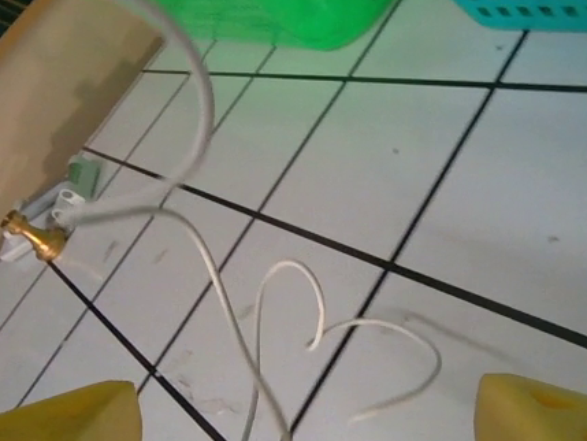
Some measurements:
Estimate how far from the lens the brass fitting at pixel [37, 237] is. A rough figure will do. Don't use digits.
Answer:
Forty-three centimetres
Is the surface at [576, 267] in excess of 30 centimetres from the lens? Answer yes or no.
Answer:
No
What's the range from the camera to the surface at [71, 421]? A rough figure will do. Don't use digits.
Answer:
Eight centimetres
